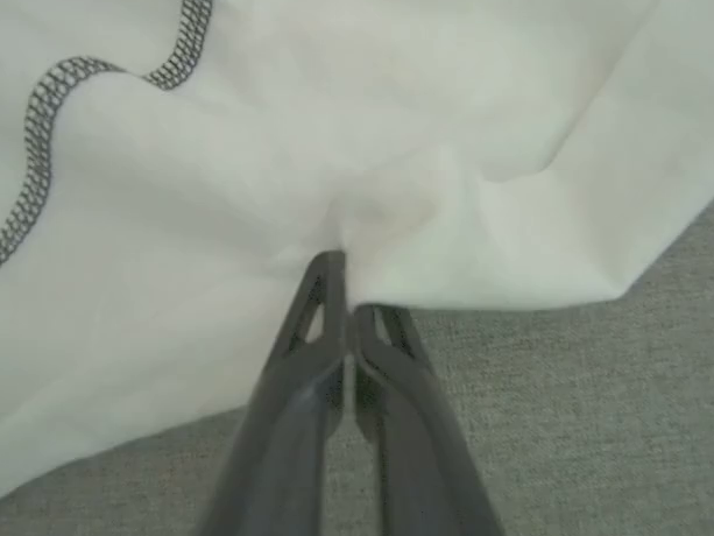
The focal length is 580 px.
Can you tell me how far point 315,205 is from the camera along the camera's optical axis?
0.135 meters

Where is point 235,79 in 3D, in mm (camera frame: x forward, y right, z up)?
(143, -31, 49)

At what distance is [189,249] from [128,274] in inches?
0.68

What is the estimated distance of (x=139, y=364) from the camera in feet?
0.459

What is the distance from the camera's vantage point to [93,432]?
0.144 m

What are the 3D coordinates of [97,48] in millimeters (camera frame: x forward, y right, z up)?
(146, -70, 59)

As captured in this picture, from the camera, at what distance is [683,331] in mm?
148

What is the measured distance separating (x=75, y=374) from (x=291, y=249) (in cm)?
6.3

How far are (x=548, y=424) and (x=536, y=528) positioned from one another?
24mm

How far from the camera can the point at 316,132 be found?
14.1 centimetres

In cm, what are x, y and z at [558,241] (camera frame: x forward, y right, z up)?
(13.2, 4.5, 0.6)

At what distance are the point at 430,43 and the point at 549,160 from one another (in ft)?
0.138

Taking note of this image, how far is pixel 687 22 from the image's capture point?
0.138 metres

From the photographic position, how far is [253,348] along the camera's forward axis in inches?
5.40

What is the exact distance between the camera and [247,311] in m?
0.137

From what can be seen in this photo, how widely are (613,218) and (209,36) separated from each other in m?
0.109

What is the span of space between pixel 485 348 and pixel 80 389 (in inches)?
3.94

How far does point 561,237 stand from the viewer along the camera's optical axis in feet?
0.437
